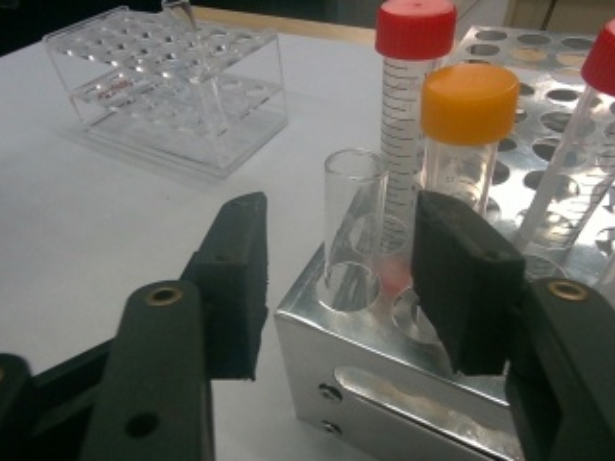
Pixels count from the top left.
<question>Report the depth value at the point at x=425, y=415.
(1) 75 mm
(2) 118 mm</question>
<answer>2</answer>
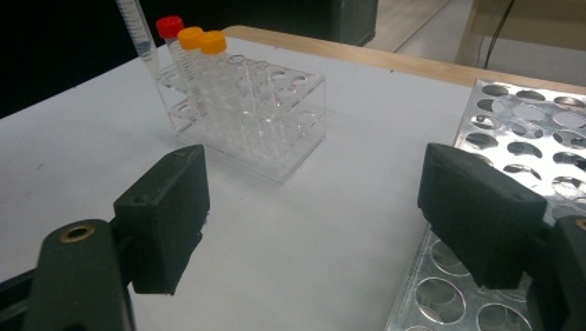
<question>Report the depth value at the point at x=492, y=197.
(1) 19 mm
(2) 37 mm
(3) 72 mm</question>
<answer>3</answer>
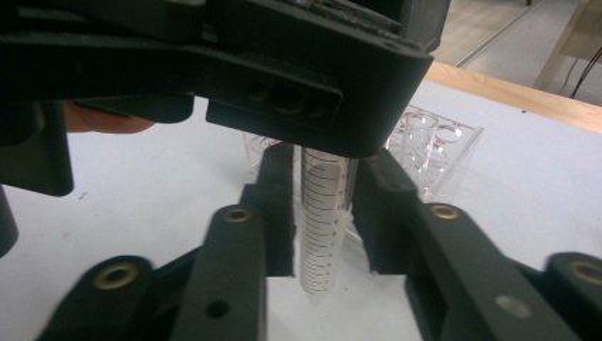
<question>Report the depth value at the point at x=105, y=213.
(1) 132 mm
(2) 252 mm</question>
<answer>2</answer>
